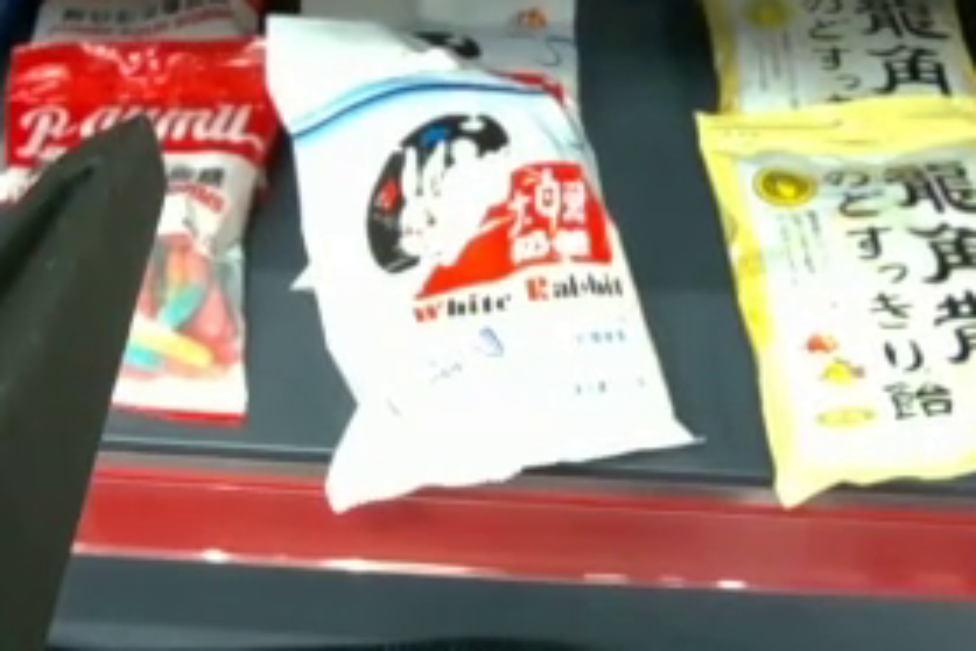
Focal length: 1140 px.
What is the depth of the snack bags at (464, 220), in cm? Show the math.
Physical size ≈ 16.7 cm
Endpoints: (432, 46), (512, 473)
Size in pixels = √((512 − 432)² + (473 − 46)²) = 434 px
Depth = focal length × physical size / size in pixels = 1140 × 16.7 / 434 = 43.9 cm
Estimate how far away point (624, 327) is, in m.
0.409
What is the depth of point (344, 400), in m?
0.417
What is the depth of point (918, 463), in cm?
38.7
